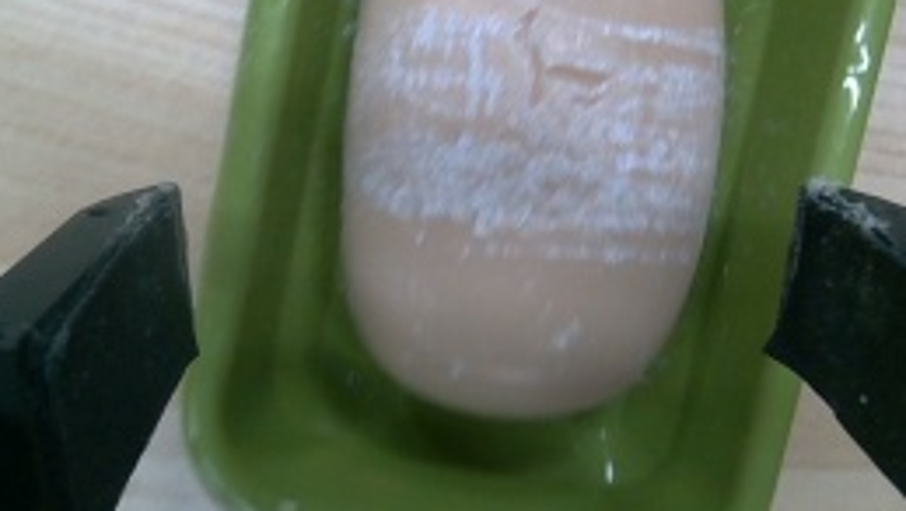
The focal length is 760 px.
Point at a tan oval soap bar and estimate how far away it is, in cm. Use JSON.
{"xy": [533, 103], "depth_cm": 10.4}
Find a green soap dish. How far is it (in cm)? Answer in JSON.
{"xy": [606, 498], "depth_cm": 13.6}
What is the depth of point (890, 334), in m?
0.075
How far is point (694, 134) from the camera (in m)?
0.110
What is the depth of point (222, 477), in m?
0.115
